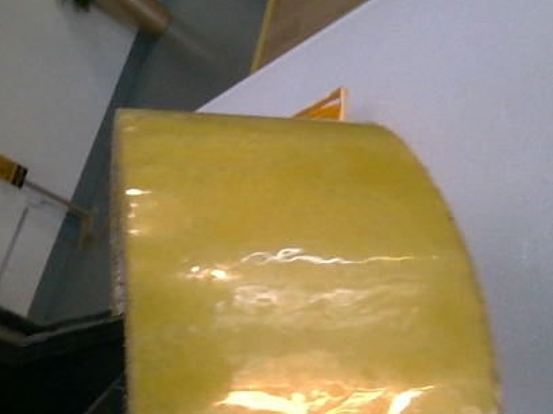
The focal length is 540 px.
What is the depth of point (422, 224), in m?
0.075
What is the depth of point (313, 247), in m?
0.071
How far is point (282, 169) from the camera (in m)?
0.077
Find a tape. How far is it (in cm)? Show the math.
Position in the image: (305, 358)
Endpoints: (126, 341), (490, 341)
Size in the image = 490 - 126 = 364 px
Physical size ≈ 4.7 cm
Depth = focal length · physical size / size in the image = 540 · 4.7 / 364 = 7.0 cm
